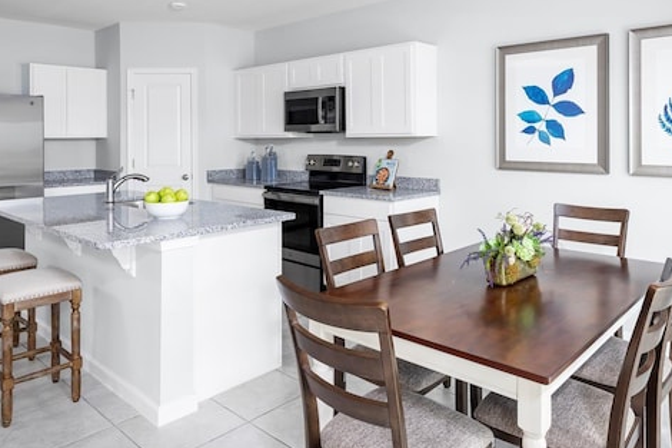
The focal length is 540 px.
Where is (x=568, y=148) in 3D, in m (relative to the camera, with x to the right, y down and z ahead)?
(1.54, -0.50, 3.58)

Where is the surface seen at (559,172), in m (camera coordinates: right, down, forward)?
(1.51, -0.35, 3.64)

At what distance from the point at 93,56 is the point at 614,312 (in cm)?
579

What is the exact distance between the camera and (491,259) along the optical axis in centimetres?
208

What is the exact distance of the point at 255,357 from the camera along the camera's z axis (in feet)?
9.93

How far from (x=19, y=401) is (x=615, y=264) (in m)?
2.94

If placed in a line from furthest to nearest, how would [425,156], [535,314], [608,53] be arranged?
[425,156]
[608,53]
[535,314]

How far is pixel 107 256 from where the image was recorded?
9.25ft

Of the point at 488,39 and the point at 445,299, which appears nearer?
the point at 445,299

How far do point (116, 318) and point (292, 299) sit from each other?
1.72 m

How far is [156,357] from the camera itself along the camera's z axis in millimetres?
2547

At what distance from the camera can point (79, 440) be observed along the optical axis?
2407 millimetres

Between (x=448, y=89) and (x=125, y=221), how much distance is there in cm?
262

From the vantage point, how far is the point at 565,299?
75.0 inches

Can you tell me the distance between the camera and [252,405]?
272cm

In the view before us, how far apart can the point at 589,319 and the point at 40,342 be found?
130 inches

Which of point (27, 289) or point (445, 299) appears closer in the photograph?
point (445, 299)

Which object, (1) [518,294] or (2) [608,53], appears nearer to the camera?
(1) [518,294]

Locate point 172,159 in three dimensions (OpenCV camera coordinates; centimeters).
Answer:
(-168, -66, 560)

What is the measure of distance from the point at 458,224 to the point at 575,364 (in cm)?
283

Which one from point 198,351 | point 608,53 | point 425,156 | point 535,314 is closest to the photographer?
point 535,314

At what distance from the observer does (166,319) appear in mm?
2521

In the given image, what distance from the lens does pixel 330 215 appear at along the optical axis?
4.43m
